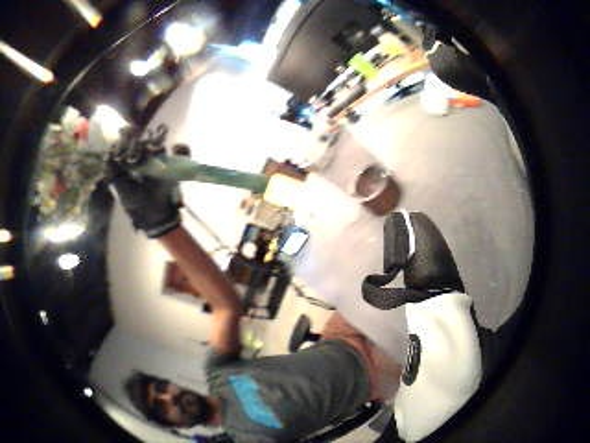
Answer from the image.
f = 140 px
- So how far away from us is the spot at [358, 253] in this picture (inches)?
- Depth: 14.4 in.
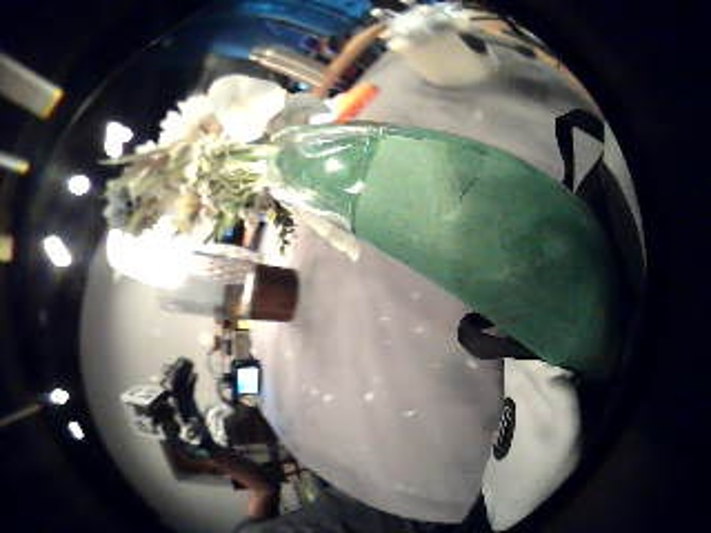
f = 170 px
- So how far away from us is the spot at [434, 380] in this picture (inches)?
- Depth: 4.3 in.
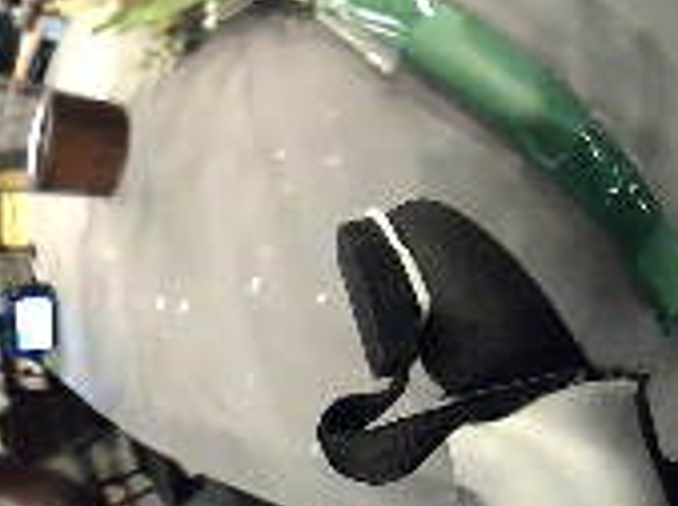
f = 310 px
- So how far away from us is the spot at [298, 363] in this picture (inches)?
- Depth: 7.4 in.
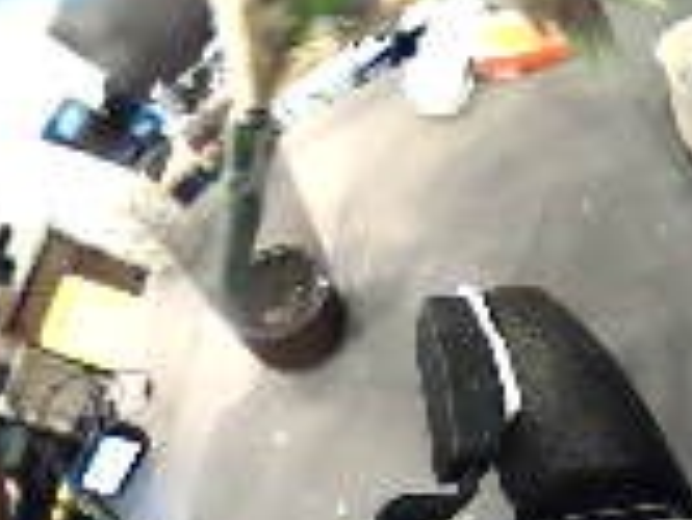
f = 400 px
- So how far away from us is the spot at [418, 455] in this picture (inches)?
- Depth: 13.0 in.
